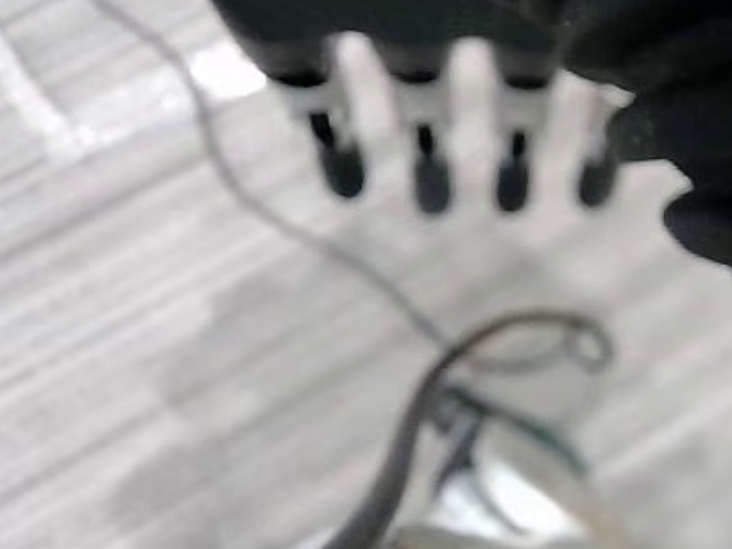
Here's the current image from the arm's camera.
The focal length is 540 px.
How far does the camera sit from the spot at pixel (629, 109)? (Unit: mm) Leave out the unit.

66

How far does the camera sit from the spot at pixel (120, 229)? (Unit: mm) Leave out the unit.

581

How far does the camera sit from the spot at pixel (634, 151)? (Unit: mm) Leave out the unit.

68

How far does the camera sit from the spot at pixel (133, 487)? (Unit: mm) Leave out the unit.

551

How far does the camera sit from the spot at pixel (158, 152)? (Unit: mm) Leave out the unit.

588

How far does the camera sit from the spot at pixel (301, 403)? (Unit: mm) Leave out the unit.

544

